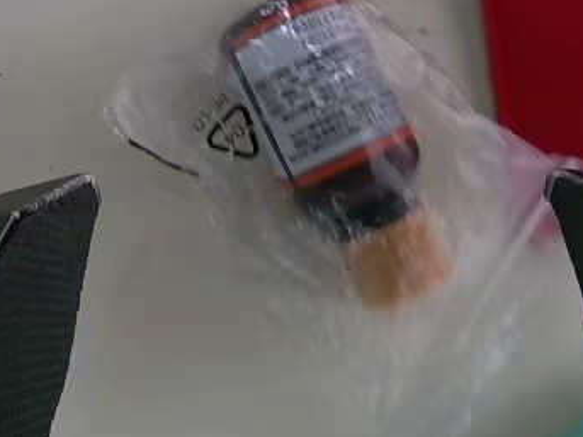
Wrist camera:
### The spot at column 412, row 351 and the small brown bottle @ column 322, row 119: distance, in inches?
2.2 in

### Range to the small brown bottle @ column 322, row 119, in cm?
12.5 cm

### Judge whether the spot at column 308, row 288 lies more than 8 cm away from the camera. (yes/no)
yes

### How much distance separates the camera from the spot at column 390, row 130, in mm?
128 mm

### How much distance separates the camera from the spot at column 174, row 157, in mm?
136 mm

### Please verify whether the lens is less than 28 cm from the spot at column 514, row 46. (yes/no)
yes

